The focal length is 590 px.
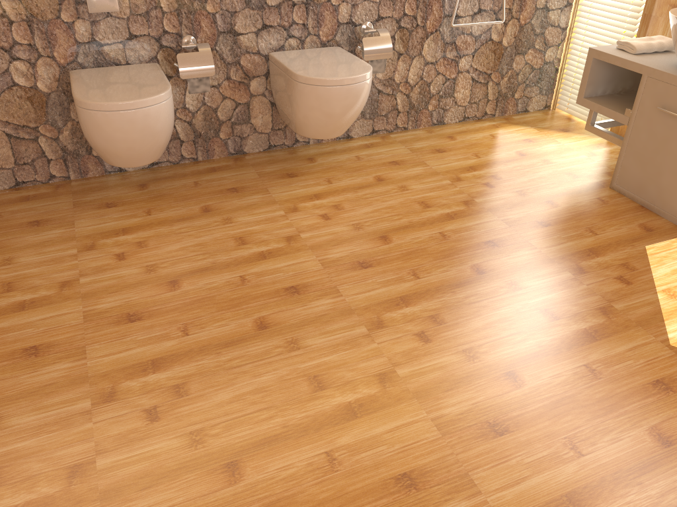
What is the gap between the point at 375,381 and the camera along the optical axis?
1.69m

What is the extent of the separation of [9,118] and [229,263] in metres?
1.21

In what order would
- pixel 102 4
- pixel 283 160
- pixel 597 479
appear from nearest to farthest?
pixel 597 479 → pixel 102 4 → pixel 283 160

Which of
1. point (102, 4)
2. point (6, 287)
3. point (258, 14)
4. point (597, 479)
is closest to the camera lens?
point (597, 479)

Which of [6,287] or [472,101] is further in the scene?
[472,101]

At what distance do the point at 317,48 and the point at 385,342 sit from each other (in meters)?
1.66

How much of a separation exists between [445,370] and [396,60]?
1.91 m

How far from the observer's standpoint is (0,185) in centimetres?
262

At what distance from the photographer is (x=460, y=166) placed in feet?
9.67

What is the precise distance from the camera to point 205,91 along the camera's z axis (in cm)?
264

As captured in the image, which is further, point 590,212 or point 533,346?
point 590,212

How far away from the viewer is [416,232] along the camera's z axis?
7.86 feet

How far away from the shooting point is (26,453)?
4.80 feet

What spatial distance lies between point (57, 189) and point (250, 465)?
1827mm

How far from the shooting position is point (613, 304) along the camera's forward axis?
2011 mm

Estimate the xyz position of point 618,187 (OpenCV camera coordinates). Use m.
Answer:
(1.30, -0.31, 2.72)

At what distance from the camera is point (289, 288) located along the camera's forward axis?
2063 mm

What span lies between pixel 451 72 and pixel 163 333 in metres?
2.21

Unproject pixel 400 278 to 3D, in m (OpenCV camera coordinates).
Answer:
(0.22, 0.09, 2.12)

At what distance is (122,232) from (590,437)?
183cm

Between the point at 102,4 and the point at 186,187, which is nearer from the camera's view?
the point at 102,4

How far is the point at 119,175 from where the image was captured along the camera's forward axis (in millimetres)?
2809

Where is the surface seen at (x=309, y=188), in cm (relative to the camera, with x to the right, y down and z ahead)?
(-13, -30, 272)
